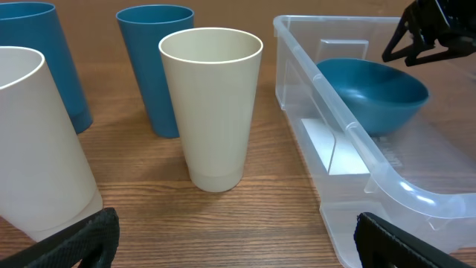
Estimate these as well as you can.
Question: Of left or right, which half of the picture contains the part of the container at (399, 176)?
Answer: right

Question: Is the blue bowl at (384, 95) closer to the right or left edge of the photo?
Answer: right

